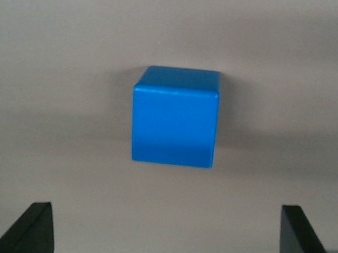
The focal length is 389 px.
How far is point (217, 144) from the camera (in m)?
0.284
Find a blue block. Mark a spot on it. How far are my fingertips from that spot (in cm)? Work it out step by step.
Where the fingertips would meet: at (171, 214), depth ≈ 16.4 cm
Blue block: at (175, 116), depth ≈ 22.8 cm
Ahead = object depth − fingertip depth = 22.8 − 16.4 = 6.4 cm
Right of the fingertips ≈ -0.2 cm
Down from the fingertips ≈ -3.5 cm
Distance = √(ahead² + right² + down²) = √(6.4² + (-0.2)² + (-3.5)²) = 7.3 cm
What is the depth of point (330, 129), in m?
0.277
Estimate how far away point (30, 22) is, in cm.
26.7
